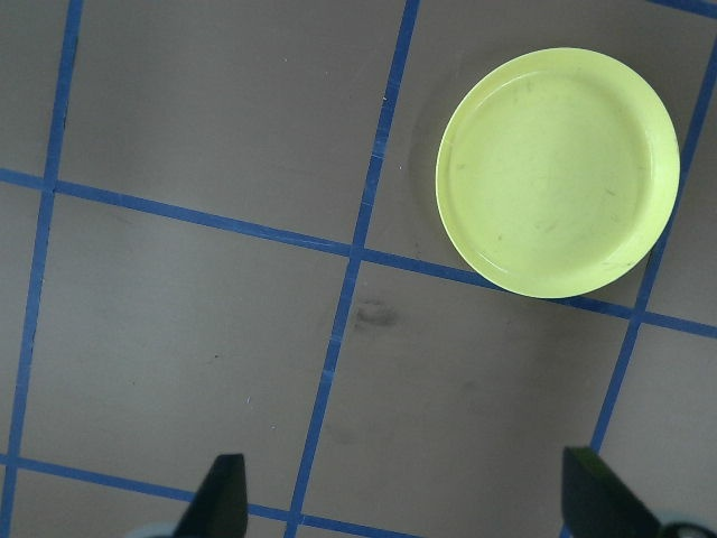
Query: Find the yellow plate and give the pixel.
Result: (557, 172)
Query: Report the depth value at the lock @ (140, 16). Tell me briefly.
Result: The camera can't see the lock from here.
